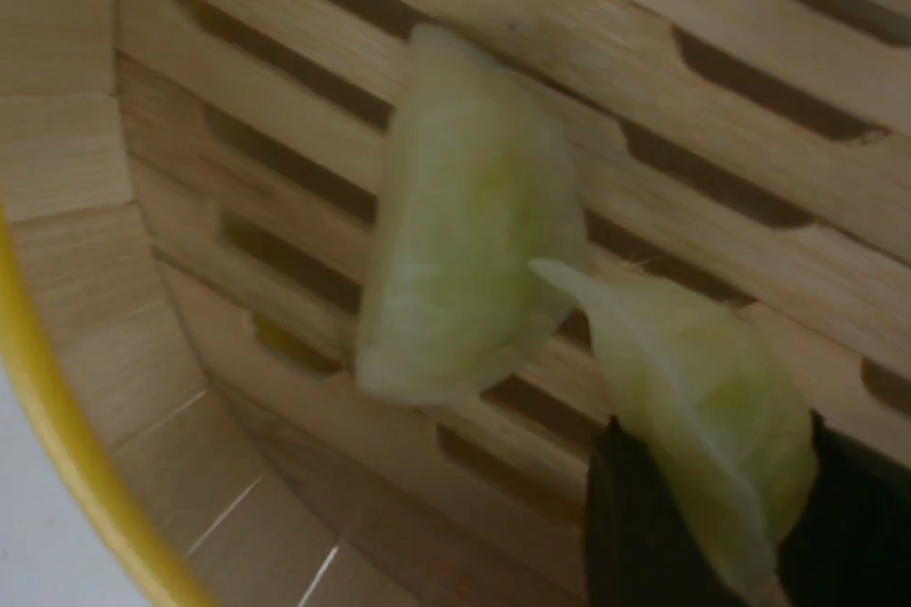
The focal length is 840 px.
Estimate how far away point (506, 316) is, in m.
0.134
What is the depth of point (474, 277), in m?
0.128
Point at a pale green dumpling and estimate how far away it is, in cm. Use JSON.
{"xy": [479, 208], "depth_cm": 12.3}
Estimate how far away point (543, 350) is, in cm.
13.6
